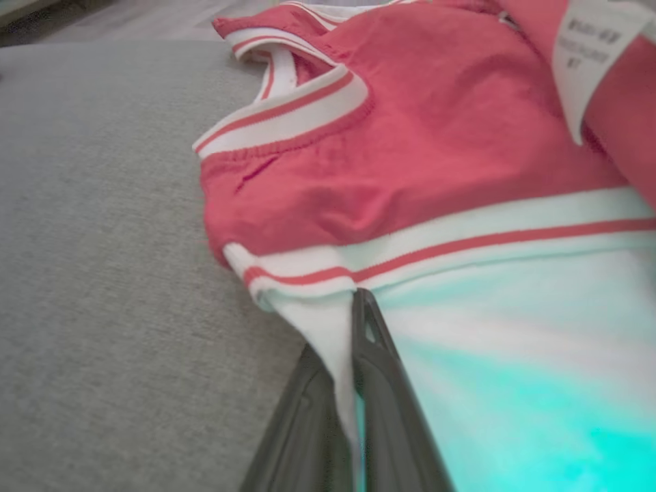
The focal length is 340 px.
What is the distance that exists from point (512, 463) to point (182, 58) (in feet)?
0.964

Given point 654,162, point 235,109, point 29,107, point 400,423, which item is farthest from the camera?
point 29,107

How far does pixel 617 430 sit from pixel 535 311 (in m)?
0.032

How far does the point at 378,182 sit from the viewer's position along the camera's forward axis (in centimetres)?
11.8

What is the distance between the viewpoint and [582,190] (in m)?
0.104

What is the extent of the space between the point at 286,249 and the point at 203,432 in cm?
5.2

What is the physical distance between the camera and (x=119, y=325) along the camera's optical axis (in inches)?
4.07

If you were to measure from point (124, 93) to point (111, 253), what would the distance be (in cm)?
14.1

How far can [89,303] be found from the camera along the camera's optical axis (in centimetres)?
11.0

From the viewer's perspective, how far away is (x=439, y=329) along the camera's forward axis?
8.7 cm

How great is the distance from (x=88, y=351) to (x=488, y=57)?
0.547 ft

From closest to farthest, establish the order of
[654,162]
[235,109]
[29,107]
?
[654,162] < [235,109] < [29,107]

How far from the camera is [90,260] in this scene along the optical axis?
0.122 m

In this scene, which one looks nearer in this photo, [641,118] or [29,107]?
[641,118]

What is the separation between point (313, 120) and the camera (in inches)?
5.44

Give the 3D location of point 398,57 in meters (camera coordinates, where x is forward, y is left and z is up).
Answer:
(0.165, -0.034, 0.090)

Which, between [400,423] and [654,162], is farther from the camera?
[654,162]

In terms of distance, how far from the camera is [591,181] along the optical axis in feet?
0.341

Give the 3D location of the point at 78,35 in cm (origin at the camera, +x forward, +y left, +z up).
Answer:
(162.5, 114.6, 96.8)

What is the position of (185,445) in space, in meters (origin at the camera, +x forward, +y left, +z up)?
(0.080, 0.035, -0.049)

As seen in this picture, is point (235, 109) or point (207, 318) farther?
point (235, 109)

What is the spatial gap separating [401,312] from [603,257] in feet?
0.207

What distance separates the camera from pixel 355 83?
0.150 metres
